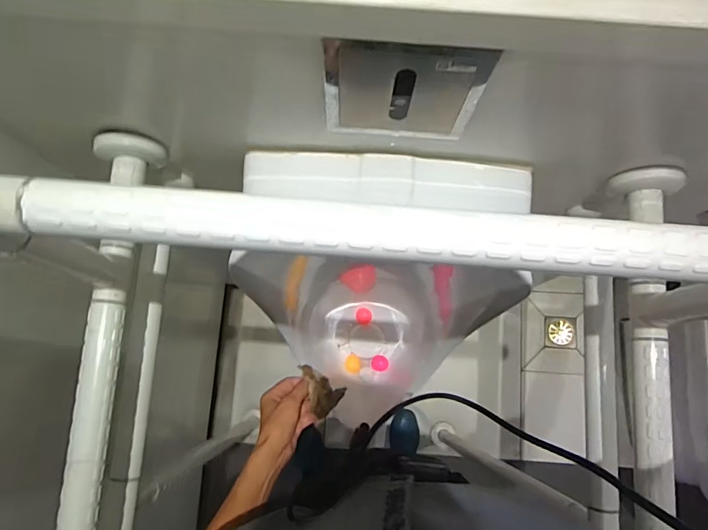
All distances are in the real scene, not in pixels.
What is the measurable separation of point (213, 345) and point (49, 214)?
1.190 meters

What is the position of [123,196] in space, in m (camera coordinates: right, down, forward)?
(-0.133, -0.039, 0.265)

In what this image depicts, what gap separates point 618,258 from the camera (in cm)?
26.1

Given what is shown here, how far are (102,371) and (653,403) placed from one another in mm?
572

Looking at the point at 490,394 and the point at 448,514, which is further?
the point at 490,394

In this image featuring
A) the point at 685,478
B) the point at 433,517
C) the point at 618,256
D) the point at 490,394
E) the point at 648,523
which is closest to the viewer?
the point at 618,256

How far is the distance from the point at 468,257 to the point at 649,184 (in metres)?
0.370

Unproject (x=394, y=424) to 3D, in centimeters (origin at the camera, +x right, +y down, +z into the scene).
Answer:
(12.1, 48.2, 134.0)

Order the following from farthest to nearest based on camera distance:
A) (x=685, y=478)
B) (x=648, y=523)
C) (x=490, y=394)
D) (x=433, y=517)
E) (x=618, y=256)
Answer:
(x=490, y=394), (x=685, y=478), (x=648, y=523), (x=433, y=517), (x=618, y=256)

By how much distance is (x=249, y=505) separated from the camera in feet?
1.572

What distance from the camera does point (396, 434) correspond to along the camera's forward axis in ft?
4.364

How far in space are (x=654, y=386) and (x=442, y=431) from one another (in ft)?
3.236

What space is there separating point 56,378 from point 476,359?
119.1 cm

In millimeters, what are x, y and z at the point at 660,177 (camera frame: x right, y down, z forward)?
(337, -95, 505)

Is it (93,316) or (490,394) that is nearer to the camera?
(93,316)

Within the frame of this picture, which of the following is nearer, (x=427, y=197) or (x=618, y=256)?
(x=618, y=256)

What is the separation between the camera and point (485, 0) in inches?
11.28

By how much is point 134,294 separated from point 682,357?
1.276 meters

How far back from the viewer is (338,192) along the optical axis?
490mm

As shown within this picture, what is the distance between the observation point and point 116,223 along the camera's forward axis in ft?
0.866

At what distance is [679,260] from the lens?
0.857 feet

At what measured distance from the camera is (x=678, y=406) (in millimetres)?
1167

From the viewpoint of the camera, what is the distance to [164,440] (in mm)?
1229
